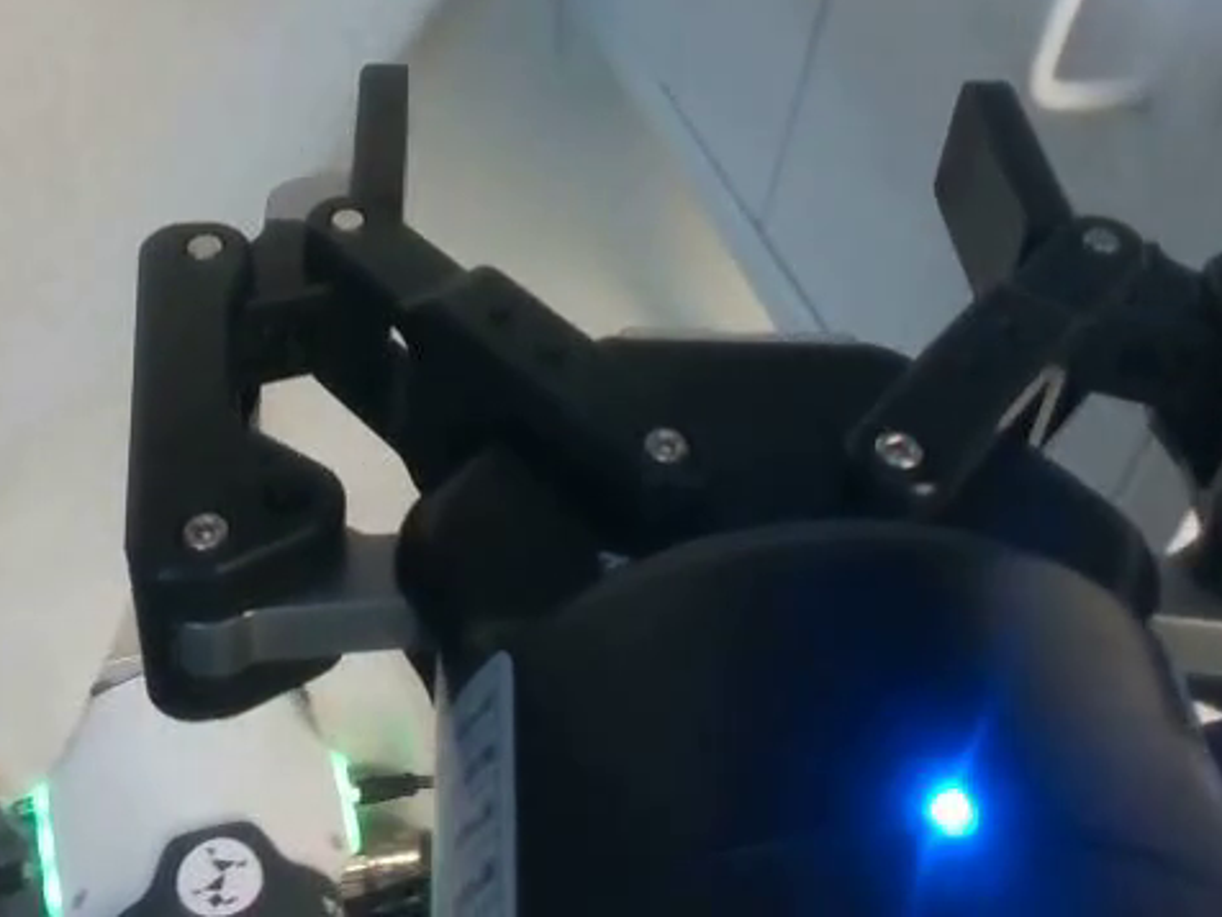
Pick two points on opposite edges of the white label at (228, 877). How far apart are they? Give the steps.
Actual size ≈ 3.8 cm
Edges: (178, 877), (263, 877)
Size in pixels = 263 − 178 = 85 px
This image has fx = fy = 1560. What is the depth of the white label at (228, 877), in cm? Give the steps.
Distance = focal length × actual size / size in pixels = 1560 × 3.8 / 85 = 69.7 cm
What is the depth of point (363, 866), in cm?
80.1
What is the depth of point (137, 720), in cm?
76.1
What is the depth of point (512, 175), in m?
0.645
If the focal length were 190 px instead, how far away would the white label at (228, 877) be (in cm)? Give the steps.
Distance = focal length × actual size / size in pixels = 190 × 3.8 / 85 = 8.5 cm
